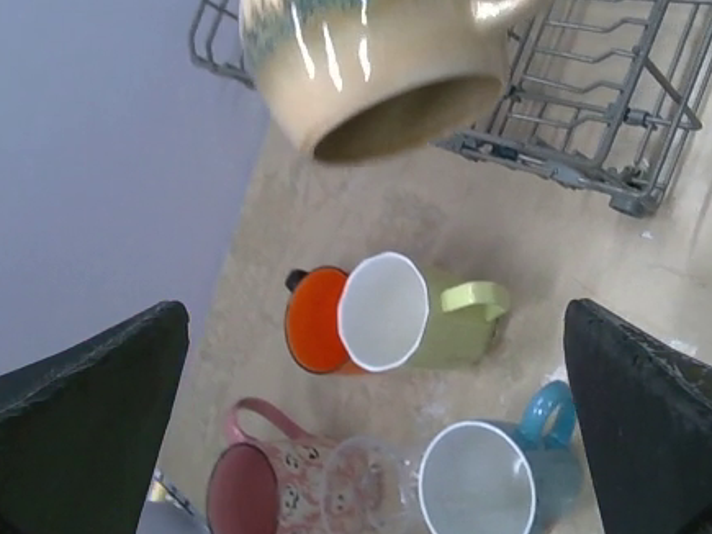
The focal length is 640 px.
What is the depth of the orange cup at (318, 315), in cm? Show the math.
True span ≈ 8.6 cm
Endpoints: (311, 270), (327, 374)
Apparent span = √((327 - 311)² + (374 - 270)²) = 105 px
Distance = focal length · true span / apparent span = 640 · 8.6 / 105 = 52.4 cm
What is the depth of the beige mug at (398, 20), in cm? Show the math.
True span ≈ 10.3 cm
Endpoints: (241, 30), (533, 13)
Apparent span = √((533 - 241)² + (30 - 13)²) = 292 px
Distance = focal length · true span / apparent span = 640 · 10.3 / 292 = 22.6 cm
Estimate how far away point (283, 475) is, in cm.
47.3
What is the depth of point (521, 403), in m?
0.490
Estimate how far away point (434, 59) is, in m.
0.213
